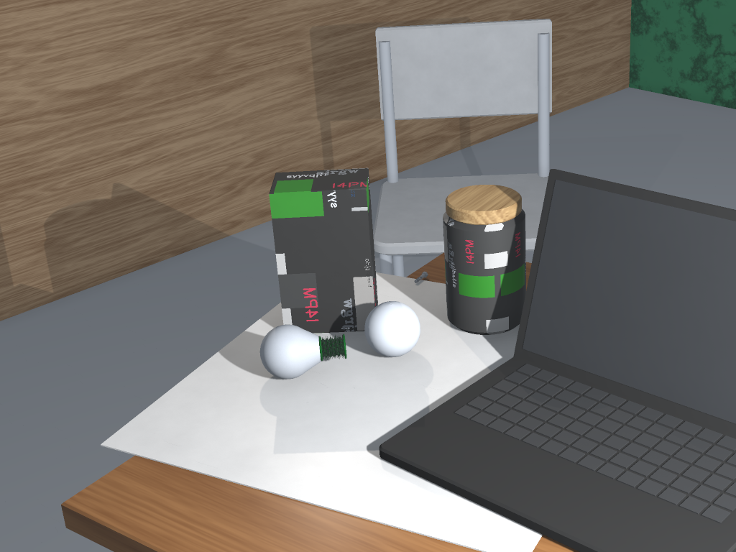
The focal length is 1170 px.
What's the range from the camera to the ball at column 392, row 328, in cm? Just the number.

115.6

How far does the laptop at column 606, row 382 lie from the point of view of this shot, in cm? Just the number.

108.5

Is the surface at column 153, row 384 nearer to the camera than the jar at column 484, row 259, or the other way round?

jar at column 484, row 259

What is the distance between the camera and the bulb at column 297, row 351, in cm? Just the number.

113.5

